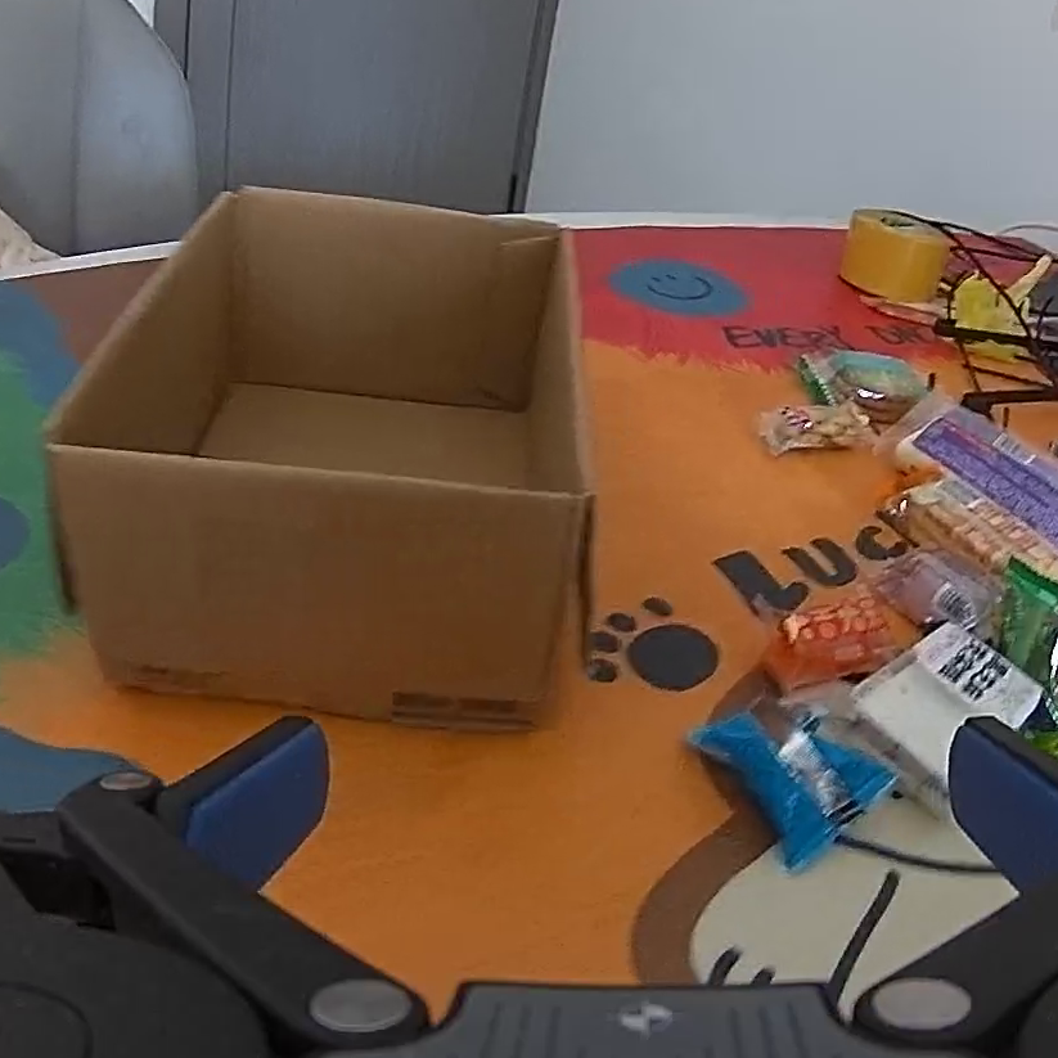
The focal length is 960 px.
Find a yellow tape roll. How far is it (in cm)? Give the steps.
Location: (897, 253)
Endpoints: (845, 244), (943, 268)
Size in the image = √((943 - 845)² + (268 - 244)²) = 101 px
Real size ≈ 7.5 cm
Depth = focal length × real size / size in the image = 960 × 7.5 / 101 = 71.3 cm
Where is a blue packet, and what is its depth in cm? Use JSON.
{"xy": [805, 782], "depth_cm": 28.0}
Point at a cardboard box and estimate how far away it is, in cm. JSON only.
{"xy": [412, 532], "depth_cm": 24.3}
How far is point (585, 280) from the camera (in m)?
0.61
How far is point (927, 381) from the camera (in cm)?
53.9
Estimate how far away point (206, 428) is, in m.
0.38
